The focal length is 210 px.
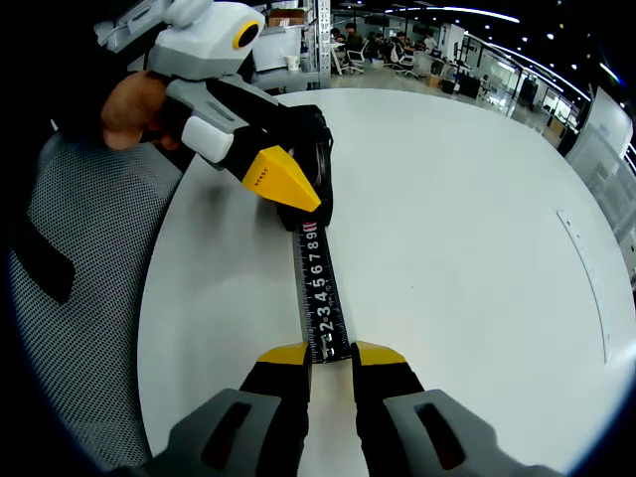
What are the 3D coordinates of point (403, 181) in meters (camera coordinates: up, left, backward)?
(0.068, -0.085, -0.209)

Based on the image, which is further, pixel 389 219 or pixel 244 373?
pixel 389 219

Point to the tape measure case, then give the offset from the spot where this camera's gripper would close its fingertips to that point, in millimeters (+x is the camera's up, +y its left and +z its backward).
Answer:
(310, 169), offset (115, 14, -17)

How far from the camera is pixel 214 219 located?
0.618 ft

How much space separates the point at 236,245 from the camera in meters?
0.17

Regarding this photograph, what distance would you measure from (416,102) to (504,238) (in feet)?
1.24

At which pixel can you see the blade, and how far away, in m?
(316, 287), 0.132 m

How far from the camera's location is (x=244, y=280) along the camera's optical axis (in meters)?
0.15

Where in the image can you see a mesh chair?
(79, 258)

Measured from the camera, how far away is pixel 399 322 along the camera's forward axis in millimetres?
132

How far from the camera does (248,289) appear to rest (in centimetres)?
14.8

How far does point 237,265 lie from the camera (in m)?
0.16

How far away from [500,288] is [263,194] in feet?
0.68

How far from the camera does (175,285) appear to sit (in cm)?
14.9

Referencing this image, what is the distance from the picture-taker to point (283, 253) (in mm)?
164

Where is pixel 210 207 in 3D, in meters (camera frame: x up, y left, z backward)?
(0.039, 0.122, -0.198)

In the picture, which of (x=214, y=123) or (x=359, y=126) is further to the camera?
(x=359, y=126)

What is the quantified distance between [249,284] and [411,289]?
0.397 ft

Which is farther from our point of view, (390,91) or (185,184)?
(390,91)

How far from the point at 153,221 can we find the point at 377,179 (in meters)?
0.27
